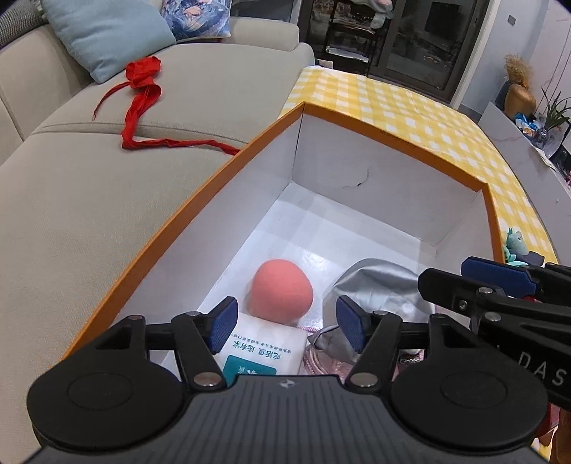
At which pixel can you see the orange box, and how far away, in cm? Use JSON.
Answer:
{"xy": [186, 214], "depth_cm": 14.8}

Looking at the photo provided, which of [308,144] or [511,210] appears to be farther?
[511,210]

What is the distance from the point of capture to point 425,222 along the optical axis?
28.4cm

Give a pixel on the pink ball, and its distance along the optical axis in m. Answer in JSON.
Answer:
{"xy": [282, 294], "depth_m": 0.198}

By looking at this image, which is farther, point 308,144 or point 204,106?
point 204,106

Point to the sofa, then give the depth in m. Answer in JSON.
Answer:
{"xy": [71, 200], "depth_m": 0.268}

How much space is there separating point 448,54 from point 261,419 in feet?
9.946

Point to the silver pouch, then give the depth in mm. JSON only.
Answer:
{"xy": [371, 286], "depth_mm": 230}

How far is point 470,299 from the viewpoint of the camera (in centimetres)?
9.8

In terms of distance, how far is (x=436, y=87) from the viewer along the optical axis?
2.115 meters

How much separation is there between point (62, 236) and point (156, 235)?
0.224m

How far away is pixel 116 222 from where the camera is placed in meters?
0.260

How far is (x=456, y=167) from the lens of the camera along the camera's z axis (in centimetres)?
22.2

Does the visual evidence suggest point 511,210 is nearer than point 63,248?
No

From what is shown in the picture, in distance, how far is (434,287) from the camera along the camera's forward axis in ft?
0.395

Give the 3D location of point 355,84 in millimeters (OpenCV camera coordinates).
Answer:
(189, -428, 633)

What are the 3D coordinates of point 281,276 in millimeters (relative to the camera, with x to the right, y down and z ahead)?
(-5, 28, 202)

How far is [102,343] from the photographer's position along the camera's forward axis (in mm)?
66

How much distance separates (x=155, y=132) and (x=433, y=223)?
0.435 meters

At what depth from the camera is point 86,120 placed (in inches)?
14.70

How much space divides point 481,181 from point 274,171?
8.46 inches
